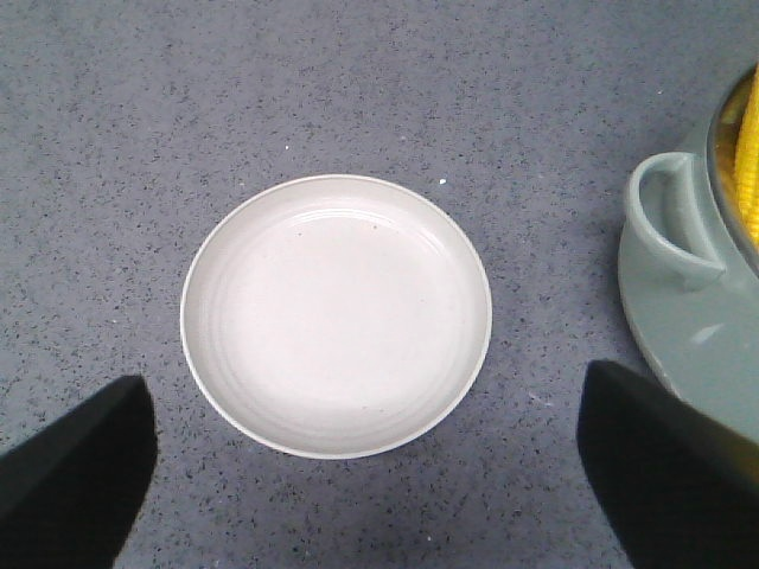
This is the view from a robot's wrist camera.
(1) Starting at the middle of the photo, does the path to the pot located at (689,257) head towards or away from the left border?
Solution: away from
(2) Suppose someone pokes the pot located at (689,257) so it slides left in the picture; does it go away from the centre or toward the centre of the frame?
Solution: toward the centre
